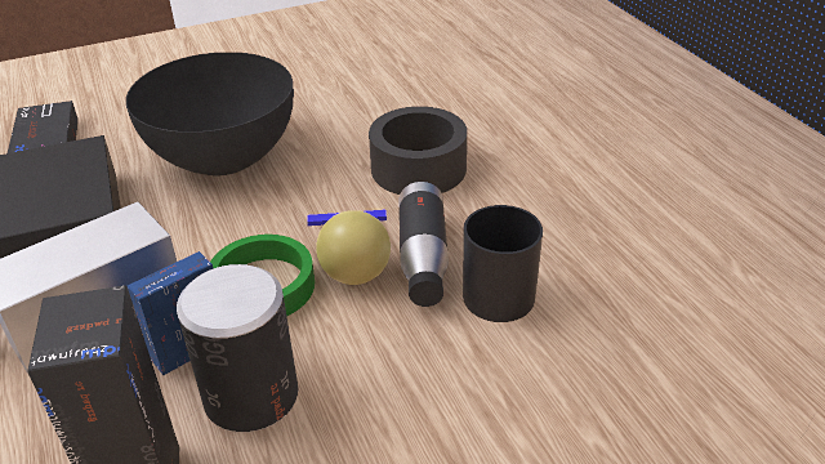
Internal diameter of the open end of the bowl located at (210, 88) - 171 mm
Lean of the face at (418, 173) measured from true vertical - 0 deg
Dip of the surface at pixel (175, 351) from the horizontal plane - 90 deg
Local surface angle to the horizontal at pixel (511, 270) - 90 deg
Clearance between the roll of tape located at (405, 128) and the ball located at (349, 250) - 98 mm
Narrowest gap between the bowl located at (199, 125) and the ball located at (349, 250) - 142 mm
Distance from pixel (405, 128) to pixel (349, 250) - 241 mm
